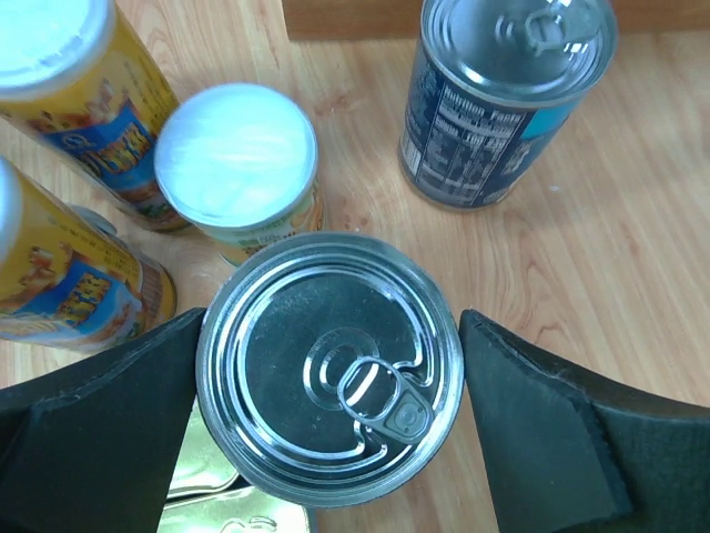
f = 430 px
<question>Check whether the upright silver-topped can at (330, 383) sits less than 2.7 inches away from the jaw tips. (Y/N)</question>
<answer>Y</answer>
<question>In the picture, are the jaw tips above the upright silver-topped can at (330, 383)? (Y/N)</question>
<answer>Y</answer>
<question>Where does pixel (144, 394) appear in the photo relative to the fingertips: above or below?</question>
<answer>below</answer>
